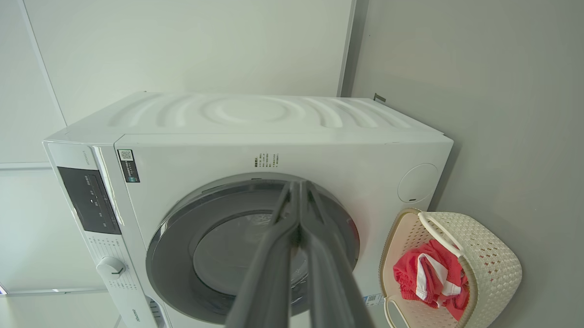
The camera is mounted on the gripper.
(1) Tell which is farther away: the point at x=345, y=25 or the point at x=161, y=270.
A: the point at x=161, y=270
B: the point at x=345, y=25
Solution: B
(2) Which one's nearer, the point at x=406, y=325 or the point at x=279, y=50?
A: the point at x=279, y=50
B: the point at x=406, y=325
Solution: B
(3) Of the point at x=455, y=98 and the point at x=430, y=300, which is a longer way from the camera?
A: the point at x=430, y=300
B: the point at x=455, y=98
Solution: B
